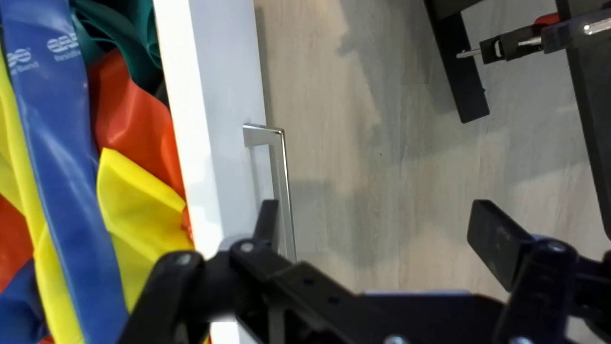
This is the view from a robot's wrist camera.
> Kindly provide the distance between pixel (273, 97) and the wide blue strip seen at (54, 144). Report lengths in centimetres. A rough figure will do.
Best guess: 83 centimetres.
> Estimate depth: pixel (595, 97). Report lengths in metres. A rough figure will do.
Roughly 0.27 metres from the viewpoint.
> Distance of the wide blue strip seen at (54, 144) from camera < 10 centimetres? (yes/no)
no
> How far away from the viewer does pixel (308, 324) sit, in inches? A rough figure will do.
Approximately 3 inches.
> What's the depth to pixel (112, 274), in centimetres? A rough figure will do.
That's 26 centimetres.
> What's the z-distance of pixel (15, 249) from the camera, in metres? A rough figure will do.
0.29 metres from the camera.
